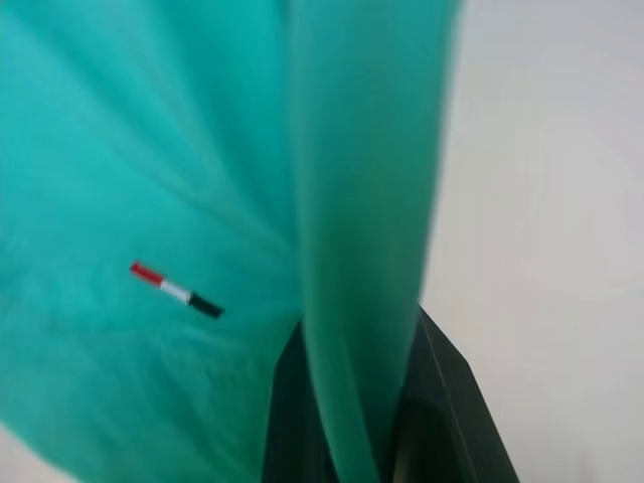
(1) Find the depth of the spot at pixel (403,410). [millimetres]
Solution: 66 millimetres from the camera.
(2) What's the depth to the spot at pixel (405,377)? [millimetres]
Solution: That's 69 millimetres.
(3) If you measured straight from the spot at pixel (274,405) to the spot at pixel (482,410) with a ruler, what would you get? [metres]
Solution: approx 0.033 metres
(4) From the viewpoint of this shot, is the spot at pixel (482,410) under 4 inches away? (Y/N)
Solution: Y
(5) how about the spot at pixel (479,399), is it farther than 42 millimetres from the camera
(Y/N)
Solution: Y
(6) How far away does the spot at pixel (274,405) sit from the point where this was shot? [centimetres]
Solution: 6.4 centimetres from the camera.
